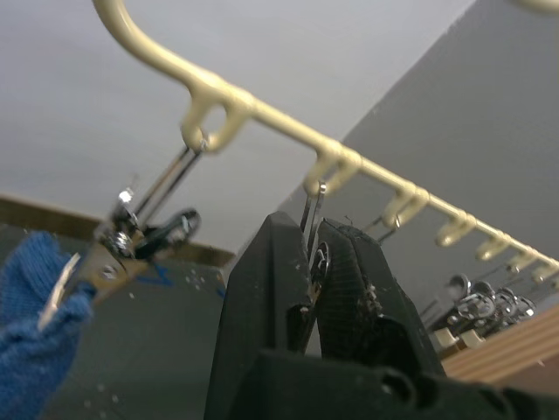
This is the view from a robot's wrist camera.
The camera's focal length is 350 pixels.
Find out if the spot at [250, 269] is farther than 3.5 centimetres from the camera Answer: Yep
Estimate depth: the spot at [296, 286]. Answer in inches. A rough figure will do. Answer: That's 3 inches.
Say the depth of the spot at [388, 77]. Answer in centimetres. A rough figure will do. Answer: 92 centimetres.
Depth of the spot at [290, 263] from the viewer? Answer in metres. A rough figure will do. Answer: 0.07 metres, roughly.
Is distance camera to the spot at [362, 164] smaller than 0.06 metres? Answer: Nope
